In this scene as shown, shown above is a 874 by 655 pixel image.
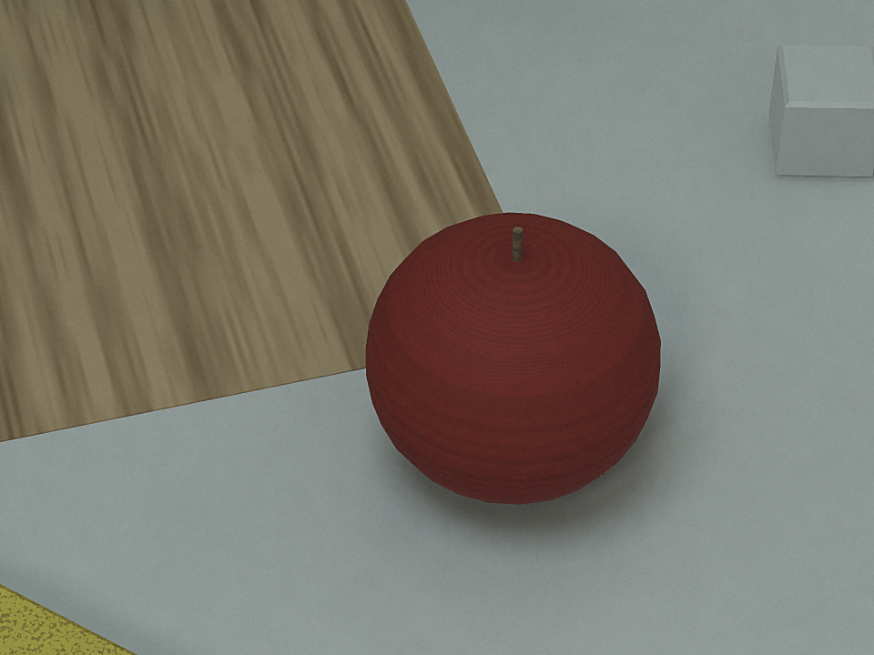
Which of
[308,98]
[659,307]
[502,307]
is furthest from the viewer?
[308,98]

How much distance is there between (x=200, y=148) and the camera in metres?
0.794

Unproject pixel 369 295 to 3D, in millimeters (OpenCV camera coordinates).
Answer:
(-20, -10, 747)

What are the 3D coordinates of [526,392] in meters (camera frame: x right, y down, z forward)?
(0.023, 0.017, 0.639)

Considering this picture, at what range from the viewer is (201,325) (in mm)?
738

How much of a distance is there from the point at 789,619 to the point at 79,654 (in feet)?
0.614

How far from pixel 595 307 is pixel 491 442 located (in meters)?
0.045

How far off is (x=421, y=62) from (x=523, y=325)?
0.680 ft

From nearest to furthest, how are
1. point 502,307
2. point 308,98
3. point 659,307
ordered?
point 502,307, point 659,307, point 308,98

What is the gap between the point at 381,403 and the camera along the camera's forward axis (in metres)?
0.664

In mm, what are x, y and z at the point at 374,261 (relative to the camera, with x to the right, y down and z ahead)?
(-19, -20, 758)

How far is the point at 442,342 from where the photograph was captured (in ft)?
2.111

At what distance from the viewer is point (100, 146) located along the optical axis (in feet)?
2.608

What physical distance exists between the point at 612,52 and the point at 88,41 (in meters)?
0.175

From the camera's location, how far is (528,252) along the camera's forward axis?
0.653 m

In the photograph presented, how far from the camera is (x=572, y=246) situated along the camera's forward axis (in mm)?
658

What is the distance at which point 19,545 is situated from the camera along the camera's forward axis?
26.68 inches

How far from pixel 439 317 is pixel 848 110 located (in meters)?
0.186

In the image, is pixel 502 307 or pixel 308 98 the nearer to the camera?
pixel 502 307

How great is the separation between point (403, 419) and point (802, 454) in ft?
0.400

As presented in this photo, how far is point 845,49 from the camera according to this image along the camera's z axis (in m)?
0.784

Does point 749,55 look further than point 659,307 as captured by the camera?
Yes

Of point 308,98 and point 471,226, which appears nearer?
point 471,226
